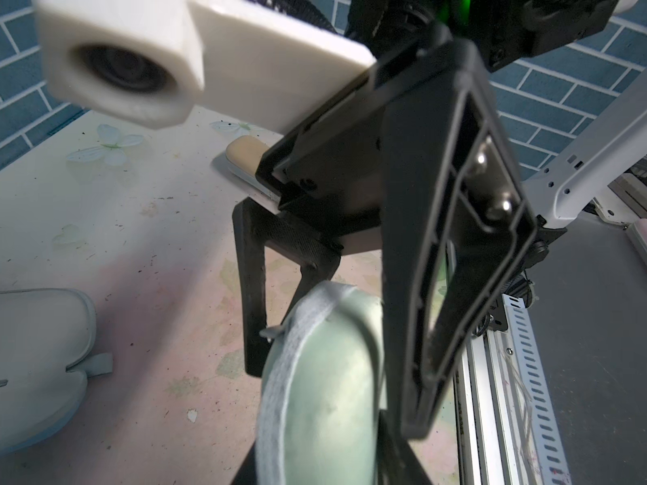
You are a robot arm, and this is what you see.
the surface at (330,468) / the surface at (113,131) distance = 0.623 meters
estimated depth of the surface at (621,123) = 0.287 meters
closer: the surface at (330,468) or the surface at (113,131) = the surface at (330,468)
the surface at (622,296) depth (from camera) = 0.510 meters
depth separation the surface at (256,66) to the surface at (517,298) = 0.360 meters
the surface at (487,108) camera depth = 0.066 meters
